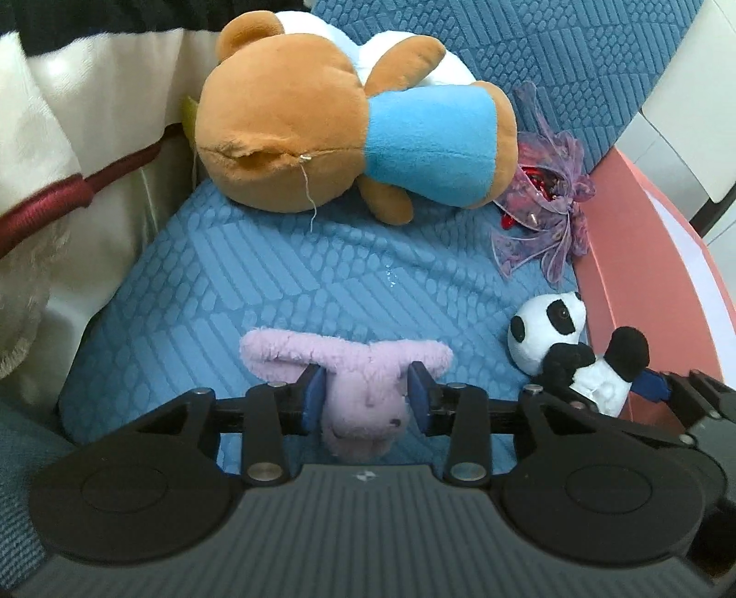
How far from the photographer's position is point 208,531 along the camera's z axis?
0.141 feet

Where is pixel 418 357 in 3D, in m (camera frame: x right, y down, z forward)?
(0.018, 0.024, 0.137)

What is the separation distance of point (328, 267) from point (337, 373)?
94 millimetres

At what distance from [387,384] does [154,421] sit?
3.29 inches

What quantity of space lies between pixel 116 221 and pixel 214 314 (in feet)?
0.25

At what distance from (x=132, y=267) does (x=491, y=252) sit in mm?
266

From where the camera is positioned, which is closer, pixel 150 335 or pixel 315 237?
pixel 150 335

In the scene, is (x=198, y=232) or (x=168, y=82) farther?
(x=198, y=232)

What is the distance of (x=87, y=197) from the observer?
106 millimetres

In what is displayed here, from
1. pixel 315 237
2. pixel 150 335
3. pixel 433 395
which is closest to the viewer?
pixel 433 395

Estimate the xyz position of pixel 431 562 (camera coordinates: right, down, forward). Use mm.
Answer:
(9, 40, 40)

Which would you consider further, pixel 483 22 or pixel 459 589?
pixel 483 22

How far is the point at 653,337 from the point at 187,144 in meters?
0.38

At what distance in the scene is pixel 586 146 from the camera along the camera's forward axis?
0.31 metres

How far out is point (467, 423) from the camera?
0.08m

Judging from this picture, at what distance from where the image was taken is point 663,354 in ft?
0.66

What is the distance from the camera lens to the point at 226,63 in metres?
0.13

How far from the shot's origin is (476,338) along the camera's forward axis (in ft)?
0.72

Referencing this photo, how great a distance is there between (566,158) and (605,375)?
0.738ft

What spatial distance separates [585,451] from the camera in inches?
2.38

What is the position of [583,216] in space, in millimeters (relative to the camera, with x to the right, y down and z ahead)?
(230, -89, 320)

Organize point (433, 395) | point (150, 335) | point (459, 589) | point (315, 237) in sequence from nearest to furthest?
point (459, 589)
point (433, 395)
point (150, 335)
point (315, 237)

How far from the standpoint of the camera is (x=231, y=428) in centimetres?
8.8
